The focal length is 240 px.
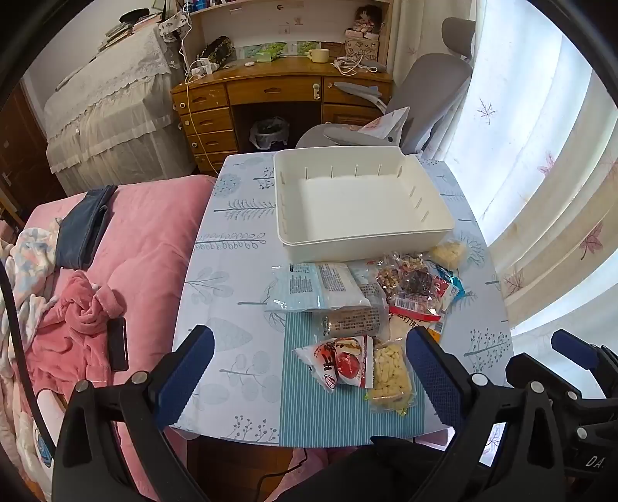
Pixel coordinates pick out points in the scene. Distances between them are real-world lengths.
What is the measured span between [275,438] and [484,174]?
690 millimetres

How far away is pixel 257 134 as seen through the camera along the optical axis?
1.375 meters

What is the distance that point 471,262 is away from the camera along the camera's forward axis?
421 millimetres

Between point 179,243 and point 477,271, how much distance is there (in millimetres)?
760

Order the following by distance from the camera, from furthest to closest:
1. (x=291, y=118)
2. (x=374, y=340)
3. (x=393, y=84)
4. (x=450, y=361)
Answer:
(x=291, y=118)
(x=393, y=84)
(x=374, y=340)
(x=450, y=361)

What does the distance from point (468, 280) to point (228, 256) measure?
477 millimetres

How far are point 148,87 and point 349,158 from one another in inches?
49.83

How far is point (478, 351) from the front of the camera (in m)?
0.330

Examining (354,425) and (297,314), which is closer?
(354,425)

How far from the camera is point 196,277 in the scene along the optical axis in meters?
0.411

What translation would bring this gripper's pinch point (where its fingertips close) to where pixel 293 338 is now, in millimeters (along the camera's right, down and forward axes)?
(-22, 85, 228)

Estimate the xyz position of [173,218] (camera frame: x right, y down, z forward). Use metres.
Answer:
(-0.412, -0.133, 0.639)

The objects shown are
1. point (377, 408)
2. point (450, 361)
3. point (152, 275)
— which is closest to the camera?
point (450, 361)

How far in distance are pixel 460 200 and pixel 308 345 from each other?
0.512 meters

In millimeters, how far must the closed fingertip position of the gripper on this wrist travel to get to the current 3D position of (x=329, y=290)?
176

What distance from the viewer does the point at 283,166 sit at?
0.485m

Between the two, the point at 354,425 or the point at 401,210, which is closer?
the point at 354,425

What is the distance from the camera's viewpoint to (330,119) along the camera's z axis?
3.523ft

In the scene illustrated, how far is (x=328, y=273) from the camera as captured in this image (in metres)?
0.355

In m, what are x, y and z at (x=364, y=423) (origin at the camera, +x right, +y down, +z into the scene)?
(0.085, 0.242, 0.288)

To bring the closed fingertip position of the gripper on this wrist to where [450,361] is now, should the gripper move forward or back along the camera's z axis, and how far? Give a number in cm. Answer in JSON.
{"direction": "back", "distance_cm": 5.4}

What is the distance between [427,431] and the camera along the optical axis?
0.271 meters

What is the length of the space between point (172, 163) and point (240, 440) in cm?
151.1

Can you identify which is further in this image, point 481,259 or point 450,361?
point 481,259

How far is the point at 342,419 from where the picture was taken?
29.4 cm

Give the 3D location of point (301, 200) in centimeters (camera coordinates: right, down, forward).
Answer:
(-1.3, -13.0, 49.5)

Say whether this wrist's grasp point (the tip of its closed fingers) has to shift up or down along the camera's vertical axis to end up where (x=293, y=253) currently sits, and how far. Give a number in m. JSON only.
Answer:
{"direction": "up", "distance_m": 0.047}
